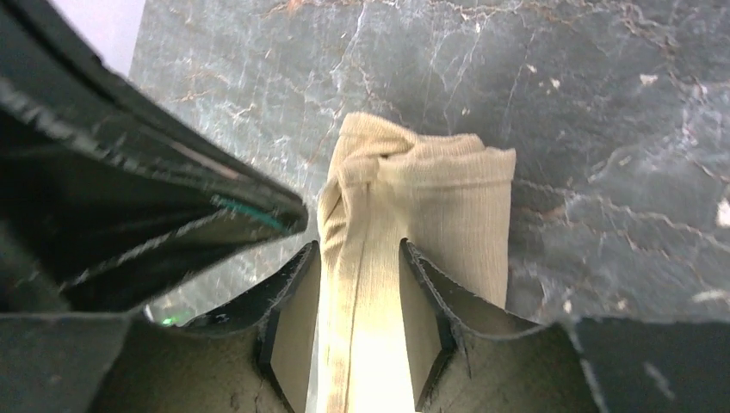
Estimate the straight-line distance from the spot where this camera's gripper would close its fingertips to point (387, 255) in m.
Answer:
0.016

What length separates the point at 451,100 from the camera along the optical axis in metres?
0.157

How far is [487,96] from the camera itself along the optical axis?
147 millimetres

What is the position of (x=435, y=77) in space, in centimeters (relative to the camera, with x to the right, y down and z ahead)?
(3.2, -5.7, 16.3)

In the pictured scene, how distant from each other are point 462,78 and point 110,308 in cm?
15.2

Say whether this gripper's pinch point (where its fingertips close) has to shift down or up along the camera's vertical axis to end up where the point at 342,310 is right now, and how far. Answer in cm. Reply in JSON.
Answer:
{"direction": "down", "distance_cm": 3.0}

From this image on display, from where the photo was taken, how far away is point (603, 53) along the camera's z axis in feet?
0.397

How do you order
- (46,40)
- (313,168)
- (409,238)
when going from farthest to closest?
(313,168) > (409,238) > (46,40)

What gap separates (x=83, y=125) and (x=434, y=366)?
8.6 centimetres

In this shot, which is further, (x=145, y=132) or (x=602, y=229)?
(x=602, y=229)

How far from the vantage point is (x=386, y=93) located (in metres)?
0.180

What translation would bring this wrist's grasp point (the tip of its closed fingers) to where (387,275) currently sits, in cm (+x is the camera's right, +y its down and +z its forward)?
(1.2, 1.2, 1.0)

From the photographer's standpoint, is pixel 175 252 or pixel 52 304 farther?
pixel 175 252

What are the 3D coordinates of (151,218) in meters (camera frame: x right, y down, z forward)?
(-0.063, 0.003, 0.110)

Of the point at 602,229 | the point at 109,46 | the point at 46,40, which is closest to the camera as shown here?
the point at 46,40

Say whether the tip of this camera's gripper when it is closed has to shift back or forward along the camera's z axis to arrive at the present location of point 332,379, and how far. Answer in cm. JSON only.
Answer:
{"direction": "forward", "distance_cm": 2.4}

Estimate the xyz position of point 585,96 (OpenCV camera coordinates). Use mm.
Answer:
(75, -37, 124)

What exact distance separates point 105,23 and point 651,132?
21.89 inches

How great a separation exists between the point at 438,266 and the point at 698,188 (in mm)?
80

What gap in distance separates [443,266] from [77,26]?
52.8 centimetres

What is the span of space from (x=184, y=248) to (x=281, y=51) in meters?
0.160

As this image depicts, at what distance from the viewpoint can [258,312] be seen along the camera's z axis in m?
0.079

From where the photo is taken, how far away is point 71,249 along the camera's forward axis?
10.1 cm

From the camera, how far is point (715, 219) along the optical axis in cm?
10.3

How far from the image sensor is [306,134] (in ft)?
0.720

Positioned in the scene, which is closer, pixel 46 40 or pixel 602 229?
pixel 46 40

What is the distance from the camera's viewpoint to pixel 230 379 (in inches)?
2.14
